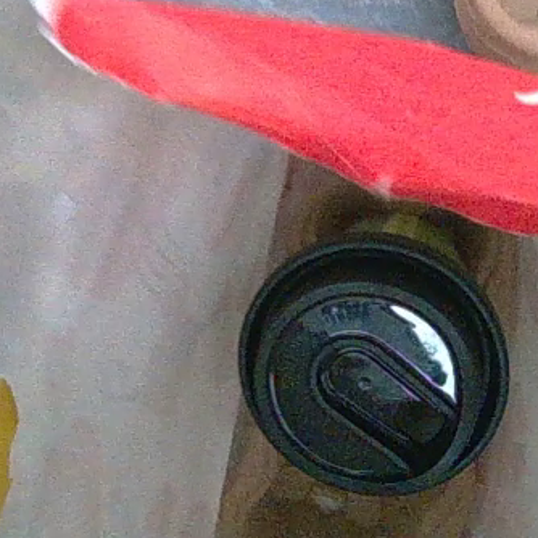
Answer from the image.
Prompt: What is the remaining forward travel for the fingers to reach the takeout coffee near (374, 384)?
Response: 75 millimetres.

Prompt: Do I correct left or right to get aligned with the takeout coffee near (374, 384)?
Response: Right.

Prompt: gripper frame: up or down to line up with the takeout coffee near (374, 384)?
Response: Down.

